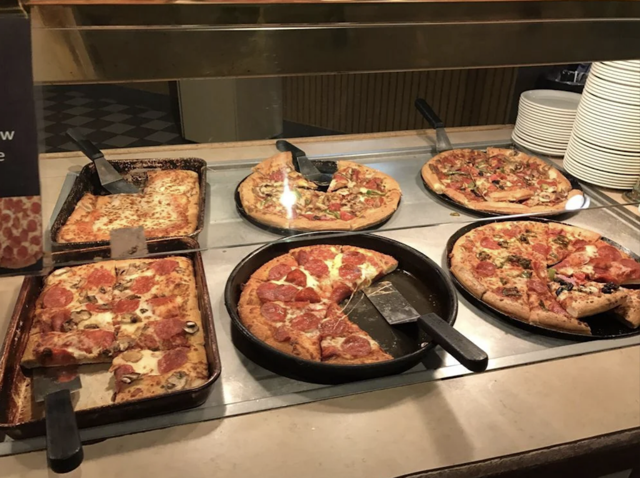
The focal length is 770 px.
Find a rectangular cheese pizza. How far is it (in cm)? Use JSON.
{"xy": [139, 209], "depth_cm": 145.9}
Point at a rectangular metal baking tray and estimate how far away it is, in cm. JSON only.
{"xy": [124, 167], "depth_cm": 154.6}
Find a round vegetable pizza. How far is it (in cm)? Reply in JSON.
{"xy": [315, 205], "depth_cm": 139.9}
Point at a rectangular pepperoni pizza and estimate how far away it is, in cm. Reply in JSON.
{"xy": [124, 324], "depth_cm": 121.6}
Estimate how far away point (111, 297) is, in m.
1.270
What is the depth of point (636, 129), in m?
1.493
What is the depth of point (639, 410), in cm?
116.4
